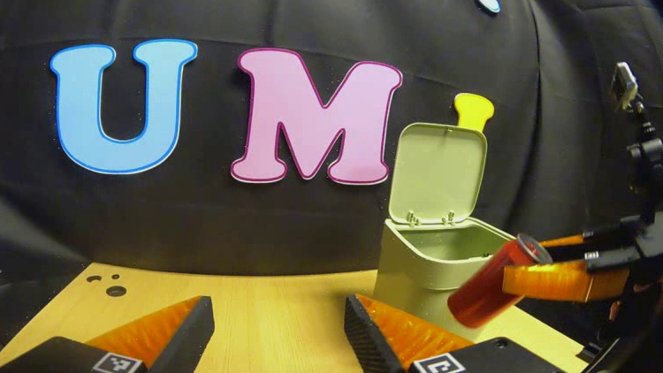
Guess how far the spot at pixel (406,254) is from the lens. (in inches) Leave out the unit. 14.5
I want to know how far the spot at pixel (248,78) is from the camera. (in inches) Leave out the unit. 19.0
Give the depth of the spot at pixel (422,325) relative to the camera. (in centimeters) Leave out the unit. 11.1
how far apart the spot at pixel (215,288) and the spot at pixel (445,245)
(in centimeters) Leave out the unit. 53.5
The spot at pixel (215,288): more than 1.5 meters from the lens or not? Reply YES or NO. NO
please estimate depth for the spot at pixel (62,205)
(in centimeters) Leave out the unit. 42.8
